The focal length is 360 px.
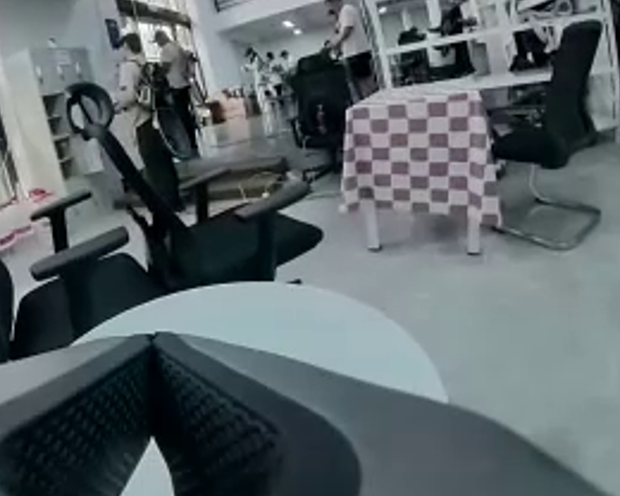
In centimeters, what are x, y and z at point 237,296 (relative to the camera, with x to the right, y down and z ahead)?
(-11.4, 8.2, 59.6)

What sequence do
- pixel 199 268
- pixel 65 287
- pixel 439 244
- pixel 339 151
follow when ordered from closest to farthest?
pixel 65 287, pixel 199 268, pixel 439 244, pixel 339 151

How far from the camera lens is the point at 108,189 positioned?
3.299m

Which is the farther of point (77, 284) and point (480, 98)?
point (480, 98)

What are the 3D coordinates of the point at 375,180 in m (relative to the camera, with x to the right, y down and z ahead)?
(0.336, -0.330, 1.891)

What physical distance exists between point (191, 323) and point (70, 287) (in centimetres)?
40.6

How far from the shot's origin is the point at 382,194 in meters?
1.912

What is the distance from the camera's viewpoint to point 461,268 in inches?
72.64

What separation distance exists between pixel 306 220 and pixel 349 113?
3.189 ft

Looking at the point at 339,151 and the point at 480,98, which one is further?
the point at 339,151

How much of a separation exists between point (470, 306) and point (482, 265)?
1.035ft

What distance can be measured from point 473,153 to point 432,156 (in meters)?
0.181

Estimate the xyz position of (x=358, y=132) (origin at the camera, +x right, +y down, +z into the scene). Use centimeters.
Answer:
(26.0, -55.4, 180.3)

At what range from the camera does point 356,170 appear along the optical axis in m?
1.901

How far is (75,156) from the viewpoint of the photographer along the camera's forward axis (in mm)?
2970

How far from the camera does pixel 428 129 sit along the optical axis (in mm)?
1691

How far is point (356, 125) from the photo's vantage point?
70.36 inches

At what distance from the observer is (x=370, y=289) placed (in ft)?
5.911

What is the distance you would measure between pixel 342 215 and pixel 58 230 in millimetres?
1846

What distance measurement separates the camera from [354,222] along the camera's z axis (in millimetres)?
2445

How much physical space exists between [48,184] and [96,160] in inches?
22.38

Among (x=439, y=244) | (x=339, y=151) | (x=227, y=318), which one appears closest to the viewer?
(x=227, y=318)
